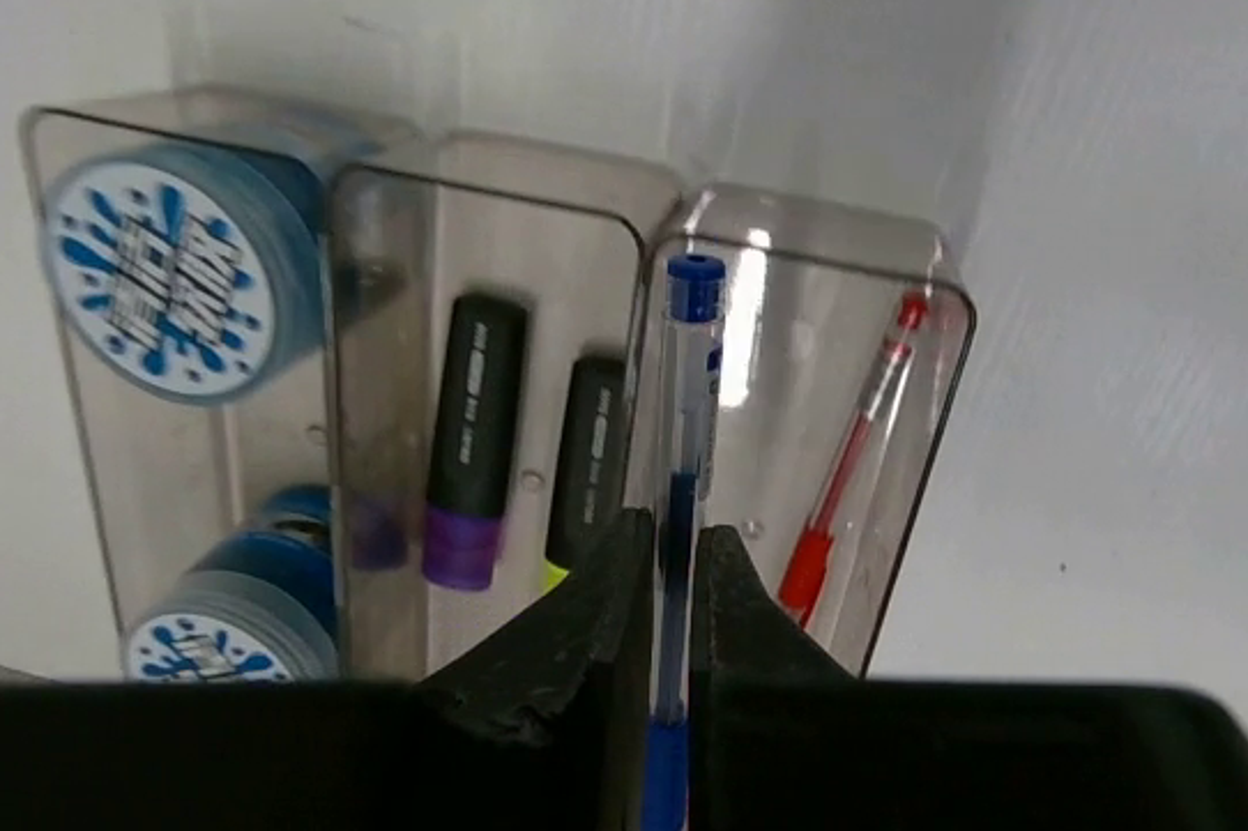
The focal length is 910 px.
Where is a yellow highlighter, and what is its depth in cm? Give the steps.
Pixel: (588, 466)
Endpoints: (556, 470), (619, 479)
Size in pixels = √((619 − 556)² + (479 − 470)²) = 64 px
Actual size ≈ 2.1 cm
Distance = focal length × actual size ÷ size in pixels = 910 × 2.1 ÷ 64 = 29.9 cm
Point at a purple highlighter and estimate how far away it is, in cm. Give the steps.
Pixel: (470, 470)
Endpoints: (433, 437), (513, 446)
Size in pixels = √((513 − 433)² + (446 − 437)²) = 81 px
Actual size ≈ 2.6 cm
Distance = focal length × actual size ÷ size in pixels = 910 × 2.6 ÷ 81 = 29.2 cm
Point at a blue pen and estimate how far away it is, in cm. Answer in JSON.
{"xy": [696, 275], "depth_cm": 13.0}
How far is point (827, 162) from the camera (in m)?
0.25
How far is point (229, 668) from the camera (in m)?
0.28
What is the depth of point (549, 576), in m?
0.31
